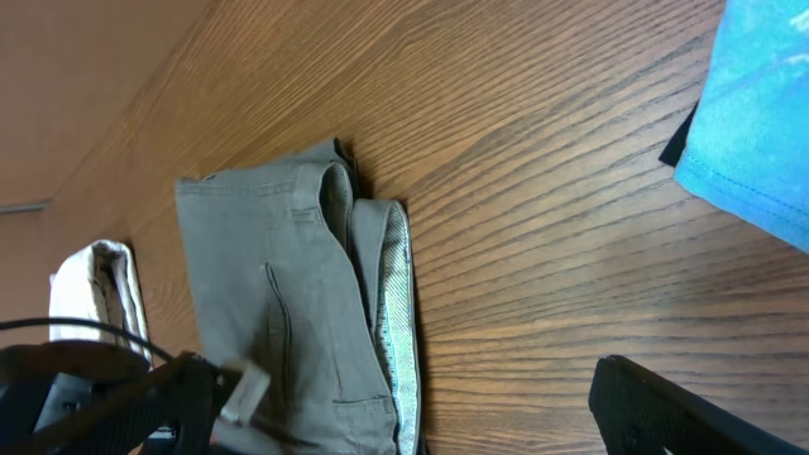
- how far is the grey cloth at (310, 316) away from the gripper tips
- About 0.258 meters straight-line.
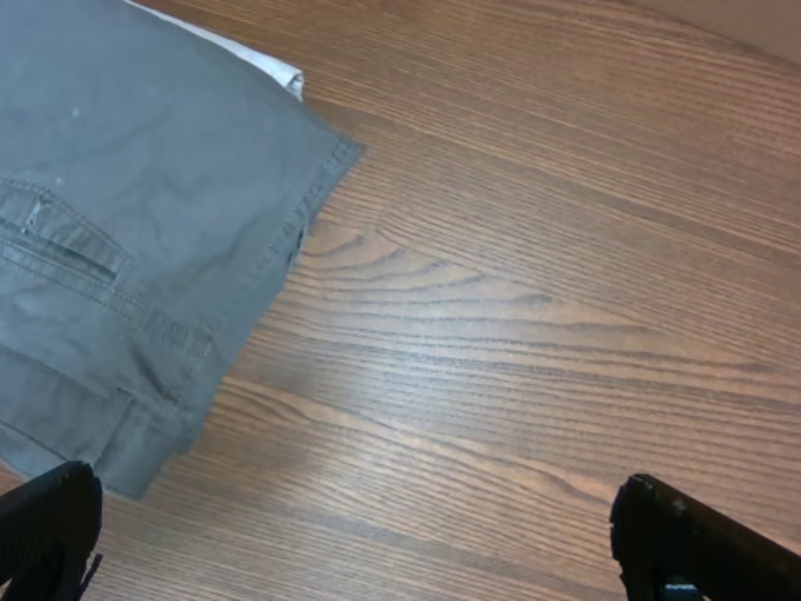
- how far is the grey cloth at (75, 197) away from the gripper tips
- About 0.285 meters straight-line.
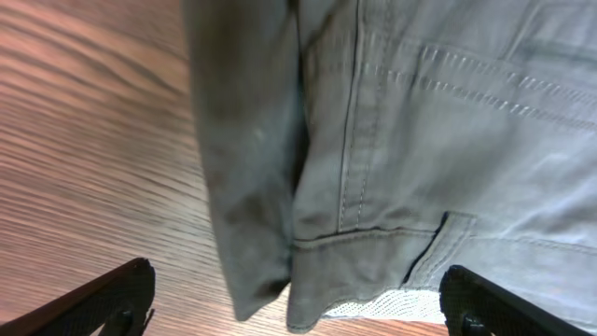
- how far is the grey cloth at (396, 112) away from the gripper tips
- About 0.076 meters straight-line.
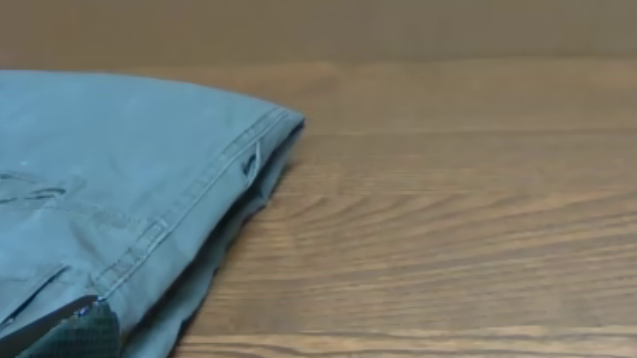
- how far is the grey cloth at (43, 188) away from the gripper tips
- About 0.287 meters straight-line.
